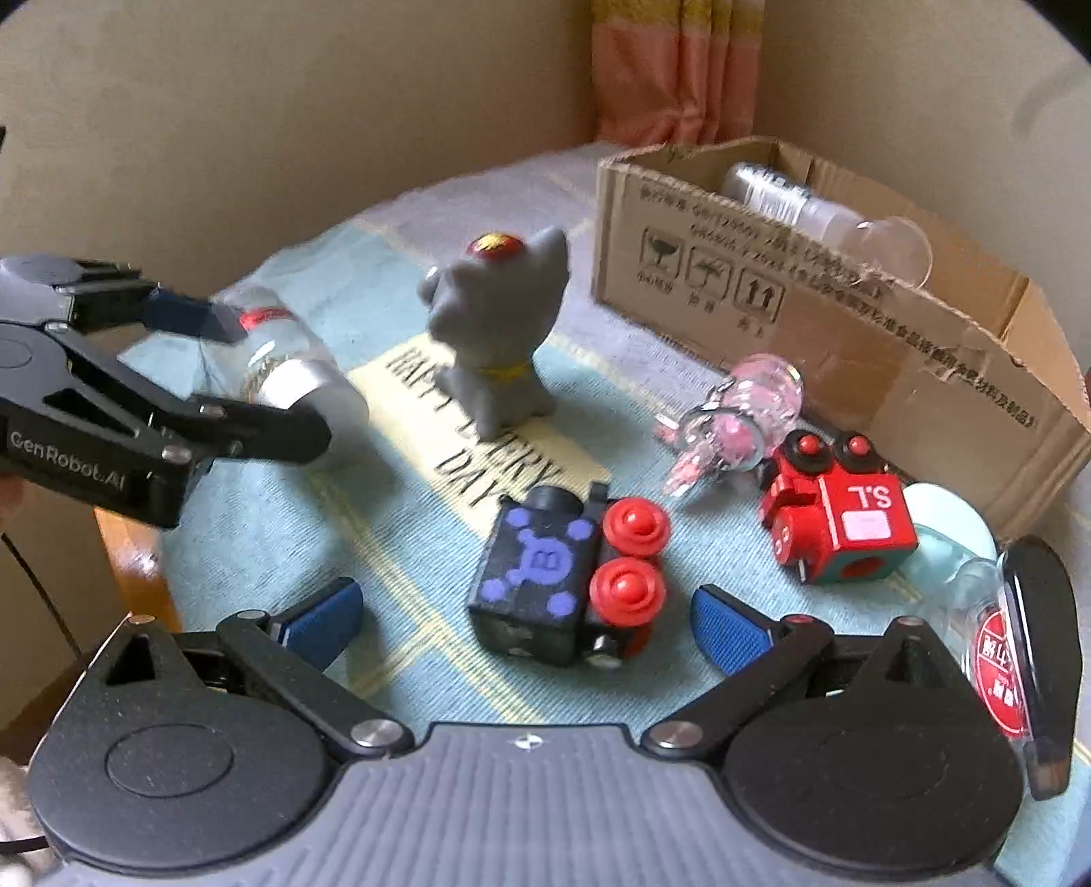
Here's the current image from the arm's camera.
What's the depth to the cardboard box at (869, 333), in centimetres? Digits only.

15.8

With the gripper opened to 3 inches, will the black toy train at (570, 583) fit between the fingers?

Yes

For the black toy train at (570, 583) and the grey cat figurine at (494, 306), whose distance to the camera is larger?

grey cat figurine

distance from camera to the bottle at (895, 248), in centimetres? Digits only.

25.1

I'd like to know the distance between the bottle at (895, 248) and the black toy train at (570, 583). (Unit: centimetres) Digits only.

32.0

